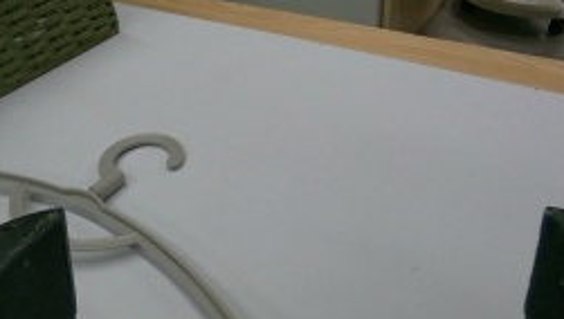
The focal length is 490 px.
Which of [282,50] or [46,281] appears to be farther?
[282,50]

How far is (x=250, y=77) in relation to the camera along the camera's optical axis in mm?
460

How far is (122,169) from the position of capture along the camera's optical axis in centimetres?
36.4

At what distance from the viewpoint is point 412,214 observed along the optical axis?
1.017ft

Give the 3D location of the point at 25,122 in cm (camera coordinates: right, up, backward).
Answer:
(-23.0, 3.3, -42.8)

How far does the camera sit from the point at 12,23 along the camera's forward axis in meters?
0.461

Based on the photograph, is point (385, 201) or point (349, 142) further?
point (349, 142)

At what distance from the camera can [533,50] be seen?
5.497 ft

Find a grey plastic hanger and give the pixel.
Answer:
[117, 243]

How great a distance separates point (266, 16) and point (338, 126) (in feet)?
0.887

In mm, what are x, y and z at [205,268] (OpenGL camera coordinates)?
(-46, -65, -286)

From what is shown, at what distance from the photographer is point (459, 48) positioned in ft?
1.641

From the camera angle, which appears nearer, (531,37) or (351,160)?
(351,160)

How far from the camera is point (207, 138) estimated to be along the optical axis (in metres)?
0.390

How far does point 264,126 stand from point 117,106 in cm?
14.1

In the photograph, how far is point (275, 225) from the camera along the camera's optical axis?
0.310 meters

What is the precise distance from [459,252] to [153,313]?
0.581ft

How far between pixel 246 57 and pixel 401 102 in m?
0.166
